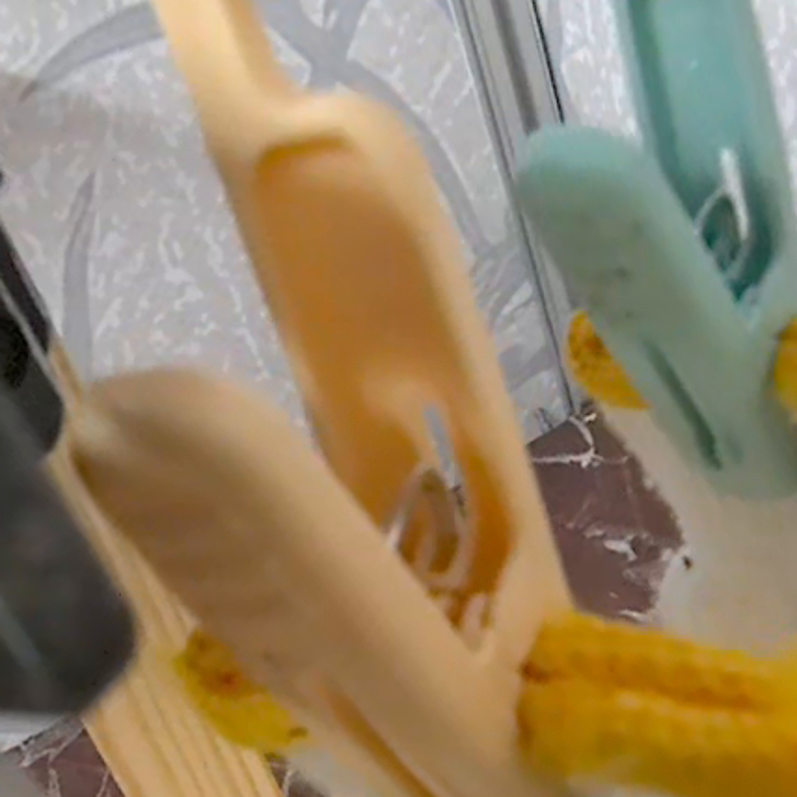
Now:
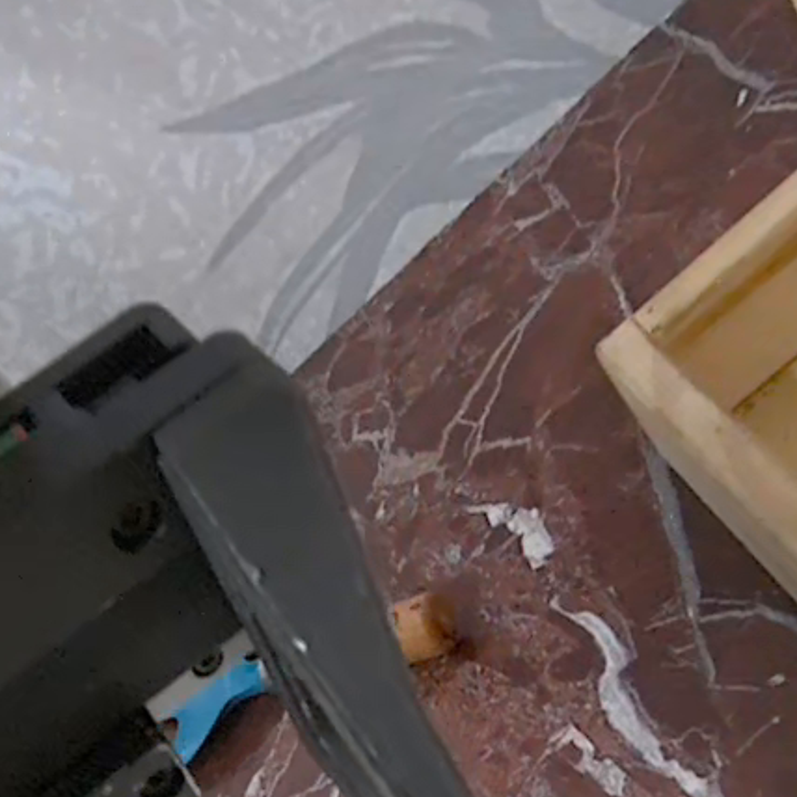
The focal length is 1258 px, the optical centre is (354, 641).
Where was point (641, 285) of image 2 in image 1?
out of view
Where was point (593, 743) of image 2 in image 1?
out of view
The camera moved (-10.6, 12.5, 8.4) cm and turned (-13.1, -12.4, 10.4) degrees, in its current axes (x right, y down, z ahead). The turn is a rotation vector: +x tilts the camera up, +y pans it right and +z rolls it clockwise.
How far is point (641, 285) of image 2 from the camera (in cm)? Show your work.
Match in image 1: out of view, so can't triangulate
Depth ~ 51.5 cm
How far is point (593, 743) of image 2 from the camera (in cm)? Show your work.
Match in image 1: out of view, so can't triangulate
Depth ~ 40.6 cm
